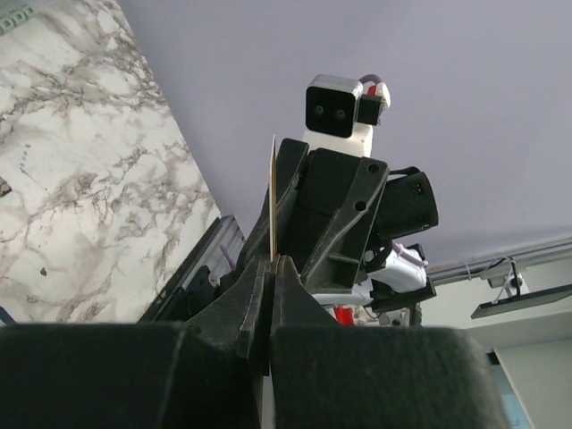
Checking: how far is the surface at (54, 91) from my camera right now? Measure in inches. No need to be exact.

Close to 19 in.

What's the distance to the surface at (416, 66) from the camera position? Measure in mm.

671 mm.

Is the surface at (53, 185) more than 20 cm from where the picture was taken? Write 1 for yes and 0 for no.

1

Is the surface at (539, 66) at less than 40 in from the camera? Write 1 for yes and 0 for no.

1

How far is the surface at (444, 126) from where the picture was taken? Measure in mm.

It's about 713 mm away.

